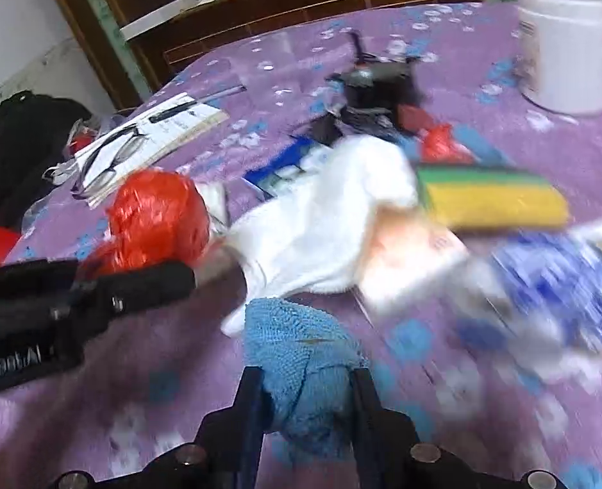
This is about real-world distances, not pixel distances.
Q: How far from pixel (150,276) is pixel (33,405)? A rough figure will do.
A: about 17 cm
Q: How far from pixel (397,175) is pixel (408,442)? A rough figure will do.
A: about 12 cm
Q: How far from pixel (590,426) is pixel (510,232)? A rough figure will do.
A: about 11 cm
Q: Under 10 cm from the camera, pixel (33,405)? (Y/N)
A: N
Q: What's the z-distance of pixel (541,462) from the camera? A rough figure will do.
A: about 11 cm
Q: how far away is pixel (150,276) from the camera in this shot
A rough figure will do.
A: about 15 cm
